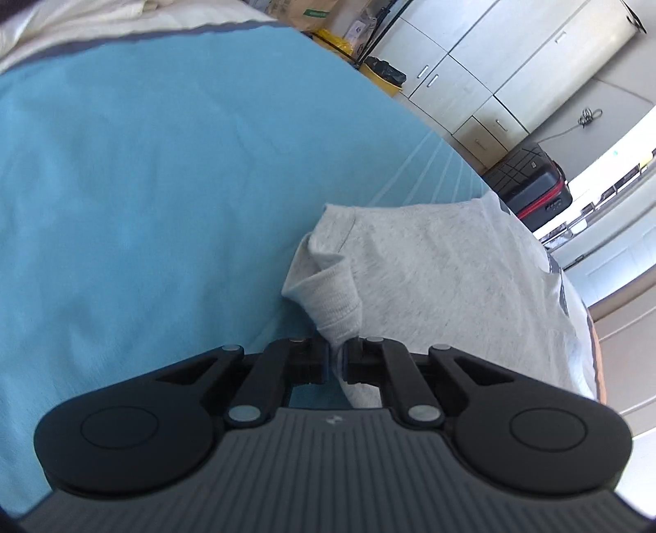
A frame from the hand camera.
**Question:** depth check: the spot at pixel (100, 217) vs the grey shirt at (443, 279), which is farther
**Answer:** the grey shirt at (443, 279)

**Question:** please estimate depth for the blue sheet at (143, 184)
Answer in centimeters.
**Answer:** 16.5 centimeters

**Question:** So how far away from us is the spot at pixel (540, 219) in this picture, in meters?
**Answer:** 0.988 meters

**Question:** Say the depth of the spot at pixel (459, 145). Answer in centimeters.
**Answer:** 167.0 centimeters

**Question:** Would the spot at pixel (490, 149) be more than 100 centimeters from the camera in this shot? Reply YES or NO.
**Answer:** YES

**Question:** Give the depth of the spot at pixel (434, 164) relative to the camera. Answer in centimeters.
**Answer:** 40.1 centimeters

